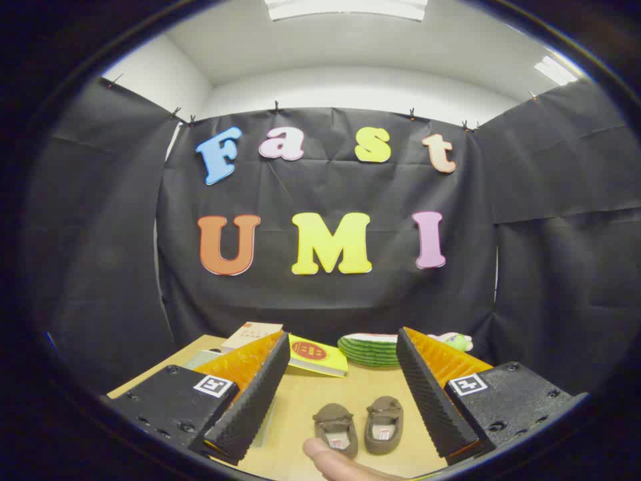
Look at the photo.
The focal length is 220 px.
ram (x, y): Ram not visible
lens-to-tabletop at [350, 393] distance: 0.49 m
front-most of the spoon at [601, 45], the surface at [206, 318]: No spoon in view
